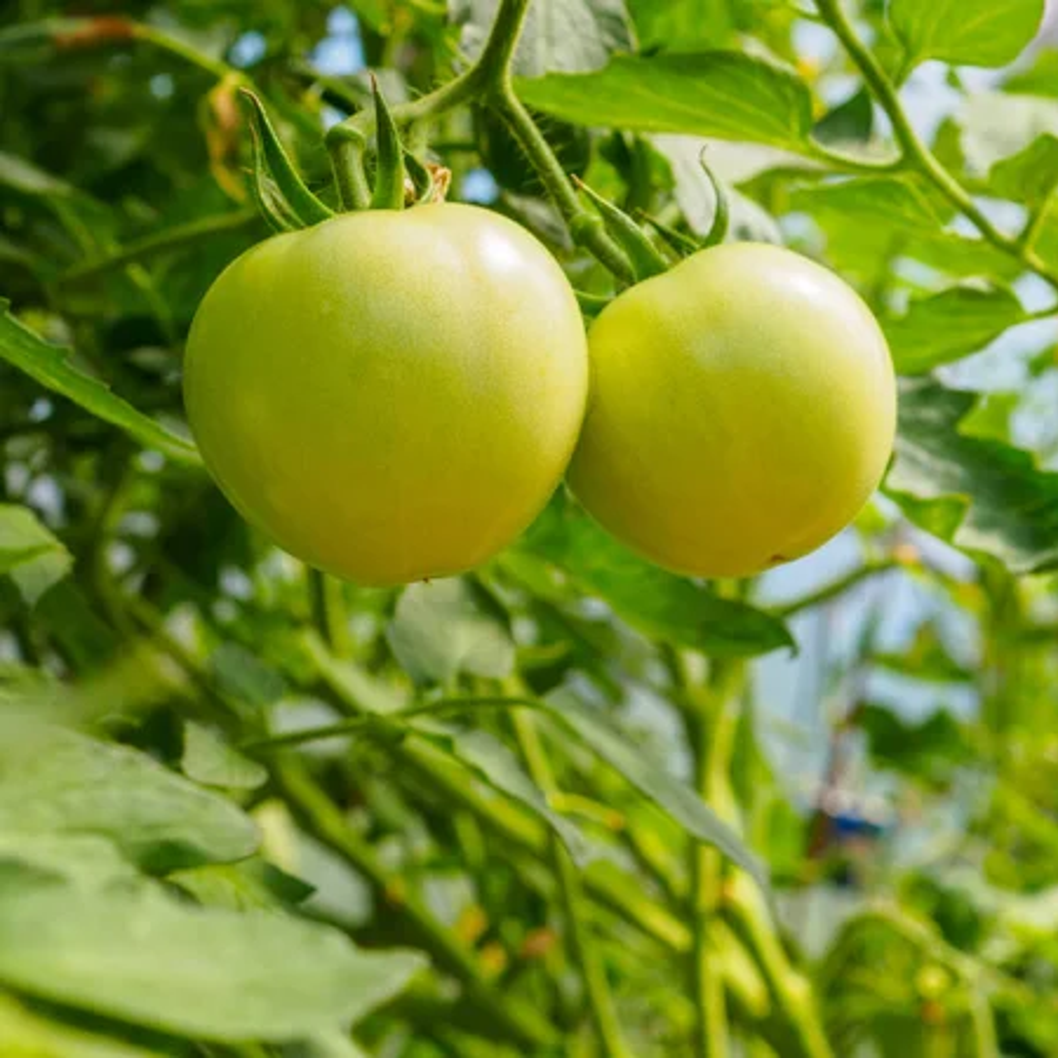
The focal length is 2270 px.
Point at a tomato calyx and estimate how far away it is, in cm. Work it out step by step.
Pixel: (311, 208)
Edge pixels: (255, 172), (450, 172)
Span in pixels = 450 - 255 = 195 px
Real span: about 3.4 cm
Depth = focal length * real span / span in pixels = 2270 * 3.4 / 195 = 39.6 cm
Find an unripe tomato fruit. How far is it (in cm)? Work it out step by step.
Pixel: (391, 389)
Edge pixels: (198, 436), (584, 337)
Span in pixels = sqrt((584 - 198)^2 + (436 - 337)^2) = 398 px
Real span: about 6.6 cm
Depth = focal length * real span / span in pixels = 2270 * 6.6 / 398 = 37.6 cm
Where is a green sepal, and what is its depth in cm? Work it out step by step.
Pixel: (280, 175)
Edge pixels: (240, 90), (304, 226)
Span in pixels = sqrt((304 - 240)^2 + (226 - 90)^2) = 150 px
Real span: about 2.6 cm
Depth = focal length * real span / span in pixels = 2270 * 2.6 / 150 = 39.3 cm
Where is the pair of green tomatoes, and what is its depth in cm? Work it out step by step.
Pixel: (516, 396)
Edge pixels: (184, 382), (889, 417)
Span in pixels = sqrt((889 - 184)^2 + (417 - 382)^2) = 706 px
Real span: about 12.0 cm
Depth = focal length * real span / span in pixels = 2270 * 12.0 / 706 = 38.6 cm
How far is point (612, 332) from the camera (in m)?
0.405
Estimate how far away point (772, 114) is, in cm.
47.1
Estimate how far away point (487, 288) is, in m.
0.377
